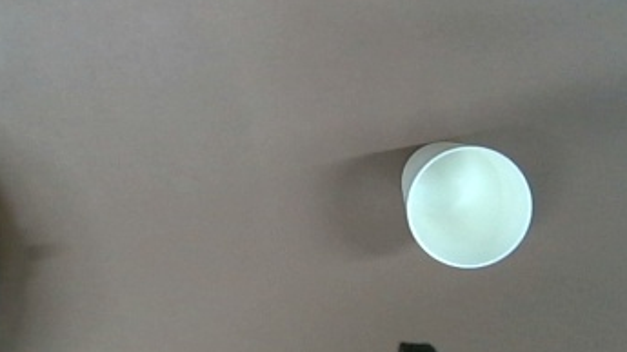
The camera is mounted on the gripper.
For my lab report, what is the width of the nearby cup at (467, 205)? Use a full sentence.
The span of the nearby cup at (467, 205) from edge to edge is 3.2 inches.

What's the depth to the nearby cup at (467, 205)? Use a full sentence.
The distance between the lens and the nearby cup at (467, 205) is 18.1 inches.

